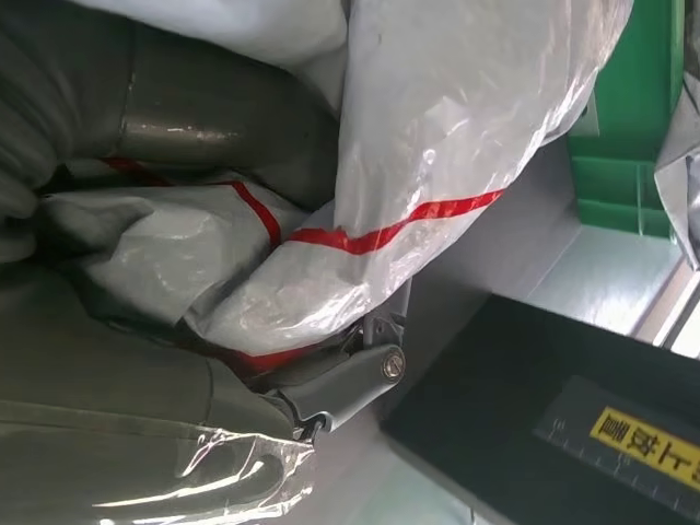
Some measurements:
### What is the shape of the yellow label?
The yellow label is rectangular.

### Depth estimate for the yellow label at pixel x=688, y=465, please. Roughly is fine. Don't use digits.
twenty-four centimetres

### How far is the spot at x=636, y=178 from where the picture was taken? Roughly is fine. Don't use digits.
forty-one centimetres

### Judging from the image, how far is the yellow label at pixel x=688, y=465 from the spot at x=440, y=456? Roughly is fine. Don't use digits.
thirteen centimetres

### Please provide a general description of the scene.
The photo shows glossy plastic packaging, some of it whitish-grey with red stripes, close to a dark jointed mechanical part. A green plastic container is visible at the upper right, and a dark flat-sided object bearing a yellow label is at the lower right. Smooth grey surfaces lie behind these items.

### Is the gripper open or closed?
This cannot be determined with certainty, as the plastic packaging hides much of the gripper.

